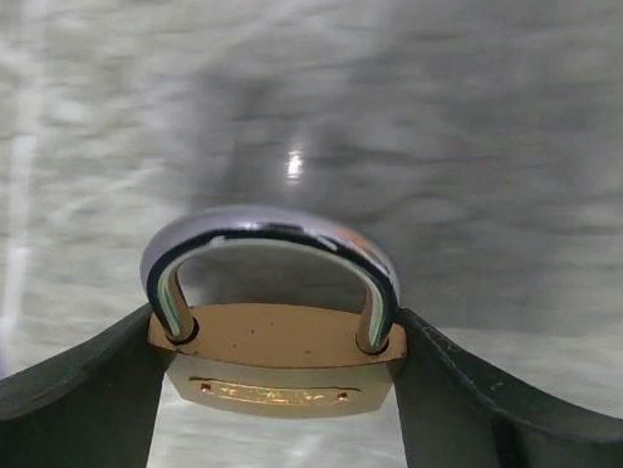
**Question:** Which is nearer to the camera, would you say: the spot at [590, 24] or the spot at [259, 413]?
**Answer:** the spot at [590, 24]

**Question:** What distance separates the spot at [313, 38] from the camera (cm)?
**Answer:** 11.6 centimeters

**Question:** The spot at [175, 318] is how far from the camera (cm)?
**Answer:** 12.0 centimeters

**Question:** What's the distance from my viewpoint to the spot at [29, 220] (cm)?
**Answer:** 15.9 centimeters

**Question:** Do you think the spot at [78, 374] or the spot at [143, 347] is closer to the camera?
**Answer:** the spot at [78, 374]

